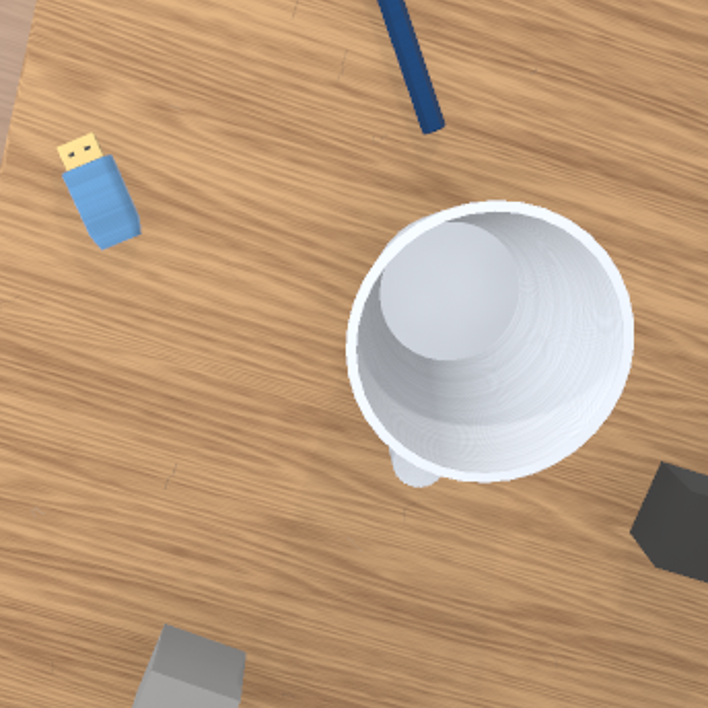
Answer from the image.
Query: Between the cube seen at (x=186, y=700) and the cup seen at (x=490, y=340), how far is it? (Unit: cm)
Result: Somewhere around 18.1 cm.
Query: depth of the cup seen at (x=490, y=340)
(Unit: cm)
Result: Close to 38.2 cm.
Query: Quick one: depth of the spot at (x=42, y=285)? (Unit: cm)
Result: About 37.5 cm from the camera.
Query: i need the depth for the plug seen at (x=99, y=192)
(Unit: cm)
Result: It's roughly 35.7 cm from the lens.
Query: Where along the depth axis is the spot at (x=225, y=196), counting from the camera? (Unit: cm)
Result: It's about 37.0 cm away.
Query: Give me the depth of the cube seen at (x=186, y=700). (Unit: cm)
Result: That's 37.8 cm.
